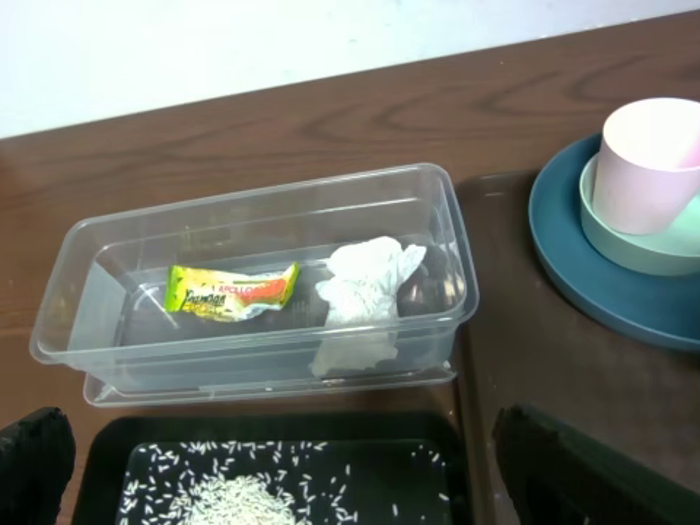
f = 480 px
<question>If the camera image were flipped horizontally, on which side of the pink cup would the tissue appear, right or left?</question>
<answer>right</answer>
<question>Would a block dropped immediately to the image-left of the pink cup crowd the space between the pink cup and the tissue?</question>
<answer>yes</answer>
<question>To lose sight of the dark blue plate located at 677,312 as quickly as possible by panning, which way should the camera go, left or right?</question>
<answer>left</answer>
<question>Because of the dark blue plate located at 677,312, which side of the frame is the risky lane, left or right?</question>
<answer>right</answer>
